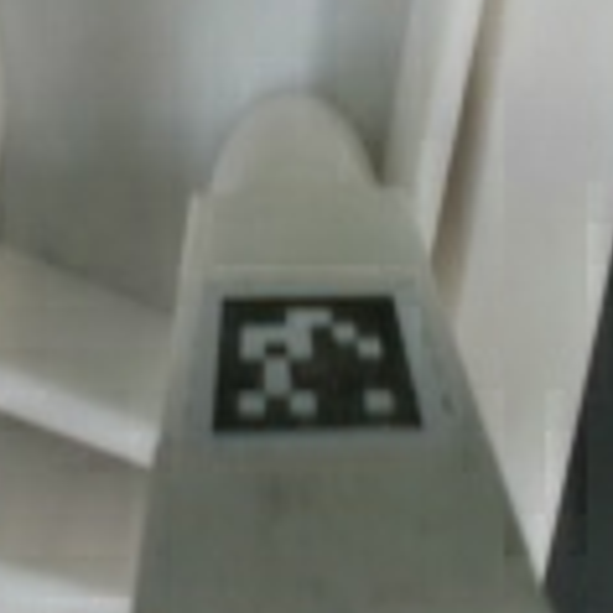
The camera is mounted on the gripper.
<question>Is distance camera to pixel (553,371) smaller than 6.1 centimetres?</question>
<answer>nope</answer>
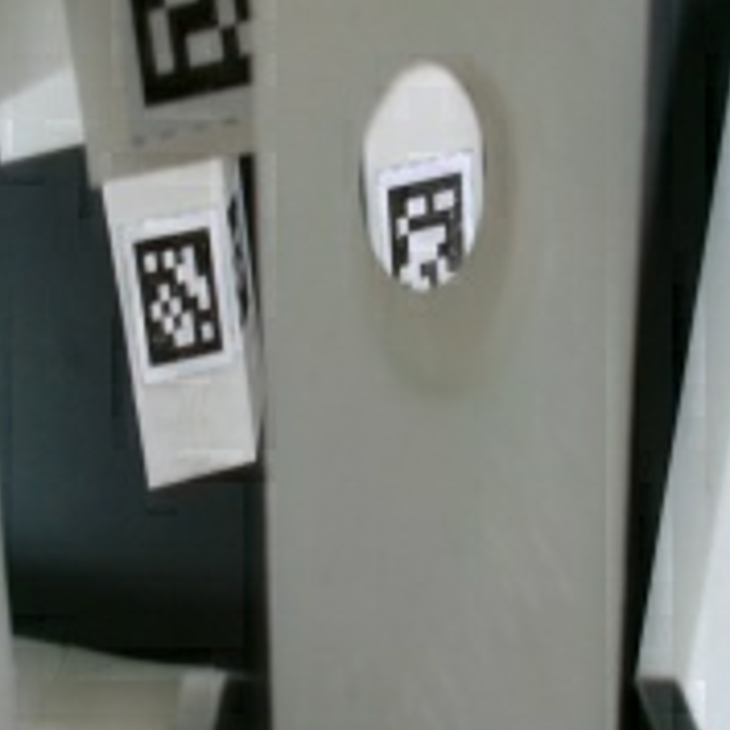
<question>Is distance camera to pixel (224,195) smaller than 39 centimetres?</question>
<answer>yep</answer>
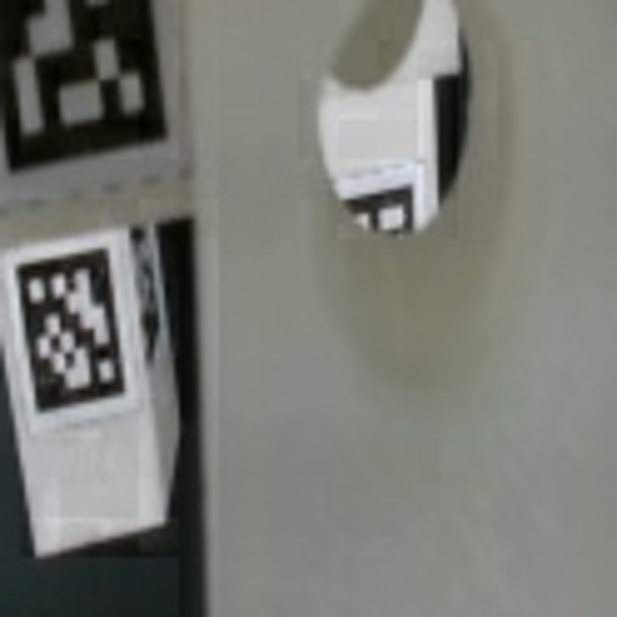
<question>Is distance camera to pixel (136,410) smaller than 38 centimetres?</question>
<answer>yep</answer>
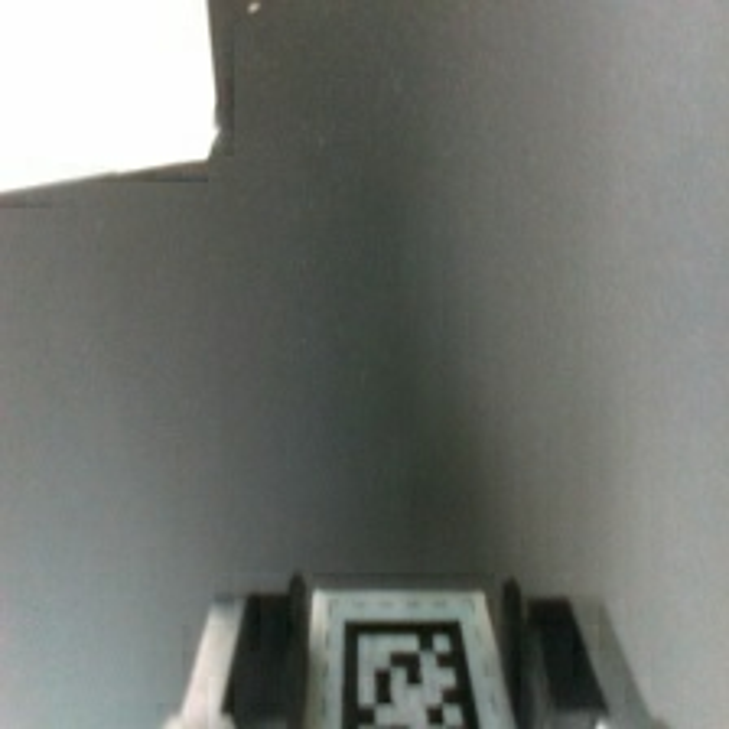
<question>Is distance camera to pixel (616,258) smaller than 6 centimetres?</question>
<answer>nope</answer>
